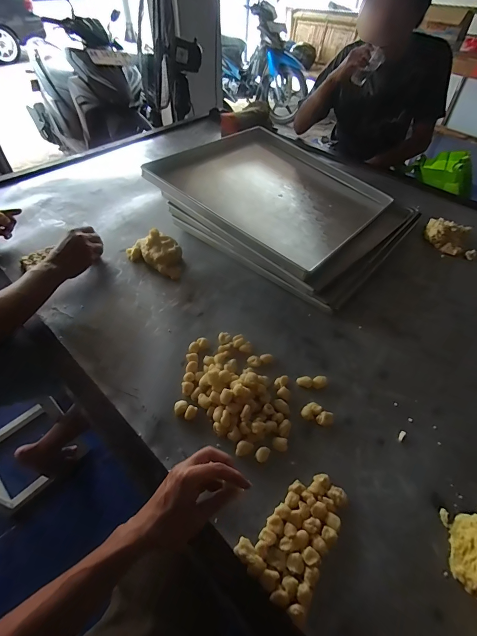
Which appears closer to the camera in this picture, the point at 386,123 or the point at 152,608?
the point at 152,608

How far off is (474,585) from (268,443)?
0.960 feet

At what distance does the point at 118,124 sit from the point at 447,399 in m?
2.355

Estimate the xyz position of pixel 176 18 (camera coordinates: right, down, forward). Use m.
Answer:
(-0.290, -1.393, 1.525)

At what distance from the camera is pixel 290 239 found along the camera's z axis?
2.481 feet

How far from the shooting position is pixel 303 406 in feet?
1.802

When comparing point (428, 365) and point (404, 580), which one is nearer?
point (404, 580)

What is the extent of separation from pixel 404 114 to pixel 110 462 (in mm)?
1649

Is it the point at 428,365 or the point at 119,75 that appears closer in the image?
the point at 428,365

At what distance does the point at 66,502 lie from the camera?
1092 mm

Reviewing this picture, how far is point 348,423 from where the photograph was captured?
541 millimetres

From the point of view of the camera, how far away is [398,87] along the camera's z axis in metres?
1.166

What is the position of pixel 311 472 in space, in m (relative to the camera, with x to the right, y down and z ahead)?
(0.108, 0.228, 0.483)

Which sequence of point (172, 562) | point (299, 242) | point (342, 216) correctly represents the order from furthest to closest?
1. point (342, 216)
2. point (299, 242)
3. point (172, 562)

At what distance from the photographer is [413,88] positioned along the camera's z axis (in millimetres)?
1162

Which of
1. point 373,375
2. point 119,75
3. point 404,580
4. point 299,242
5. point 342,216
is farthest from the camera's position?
point 119,75

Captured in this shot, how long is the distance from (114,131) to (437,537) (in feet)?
8.301

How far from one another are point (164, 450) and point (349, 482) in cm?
28.0

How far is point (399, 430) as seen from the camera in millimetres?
527

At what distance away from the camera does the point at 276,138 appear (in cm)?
110.9

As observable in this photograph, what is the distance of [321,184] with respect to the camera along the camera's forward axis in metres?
0.965

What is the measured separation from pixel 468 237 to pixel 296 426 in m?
0.699

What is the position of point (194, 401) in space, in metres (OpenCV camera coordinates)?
(-0.073, 0.140, 0.547)
